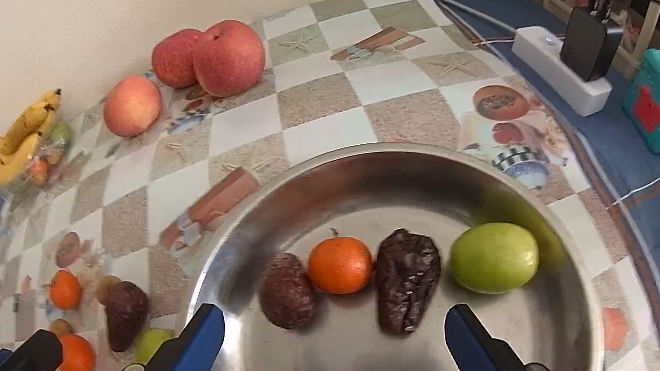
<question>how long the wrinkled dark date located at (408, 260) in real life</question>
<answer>5.3 cm.</answer>
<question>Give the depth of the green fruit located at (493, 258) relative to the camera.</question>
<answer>14.3 cm.</answer>
